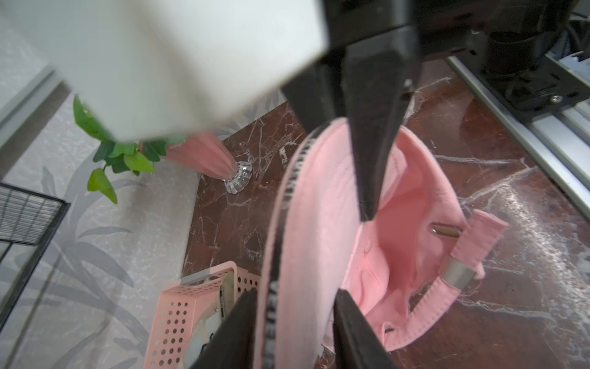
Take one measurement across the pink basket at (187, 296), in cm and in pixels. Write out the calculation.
Actual size ≈ 22.7 cm
Opposite edges: (146, 351), (235, 263)
Size in the image = √((235 − 146)² + (351 − 263)²) = 125 px
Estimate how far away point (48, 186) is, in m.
0.41
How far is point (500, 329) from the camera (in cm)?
22.2
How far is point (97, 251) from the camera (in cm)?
44.2
